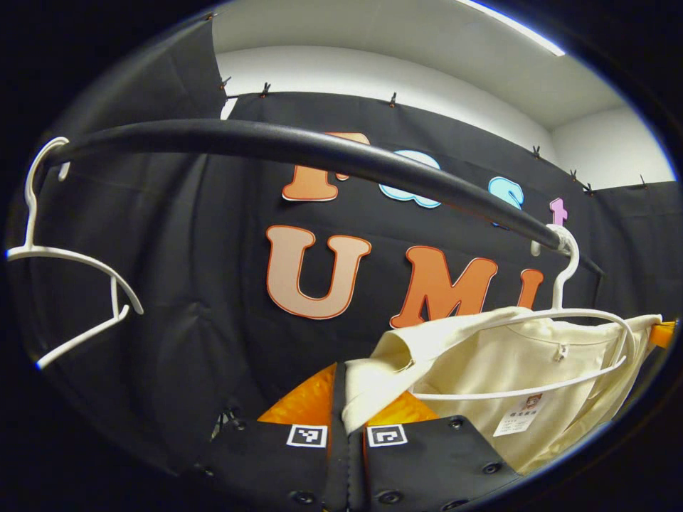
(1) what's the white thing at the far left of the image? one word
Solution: Hanger
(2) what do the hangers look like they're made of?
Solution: White plastic
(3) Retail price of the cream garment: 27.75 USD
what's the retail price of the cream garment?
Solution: The cream garment retails for 27.75 USD.
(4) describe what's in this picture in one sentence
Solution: A gripper holds part of a cream garment on a white hanger hung from a black rail, with another hanger at left and colorful letters on a black curtain behind.
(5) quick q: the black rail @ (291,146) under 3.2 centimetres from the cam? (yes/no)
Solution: no
